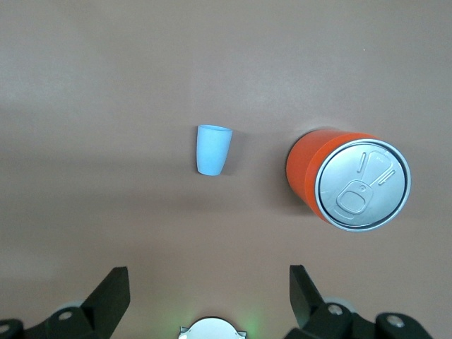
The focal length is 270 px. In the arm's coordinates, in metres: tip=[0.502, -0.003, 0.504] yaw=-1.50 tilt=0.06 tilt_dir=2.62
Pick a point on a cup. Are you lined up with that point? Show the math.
Cup: pixel (214, 138)
Spot straight below the gripper: (228, 159)
Offset right in the picture ≈ -0.029 m
Offset up in the picture ≈ 0.056 m
Picture right, in the arm's axes = (cos(yaw), sin(yaw)) = (cos(-1.50), sin(-1.50)) = (0.071, -0.997)
Picture up, in the arm's axes = (-sin(yaw), cos(yaw)) = (0.997, 0.071)
Move = offset right × picture right + offset up × picture up = -0.029 × (0.071, -0.997) + 0.056 × (0.997, 0.071) = (0.054, 0.033) m
New position = tip + move = (0.502, -0.003) + (0.054, 0.033) = (0.556, 0.030) m
Length of the move = √(0.054² + 0.033²) = 0.063 m
Lined up (within 0.02 m)? 0.063 ≥ 0.02, so no
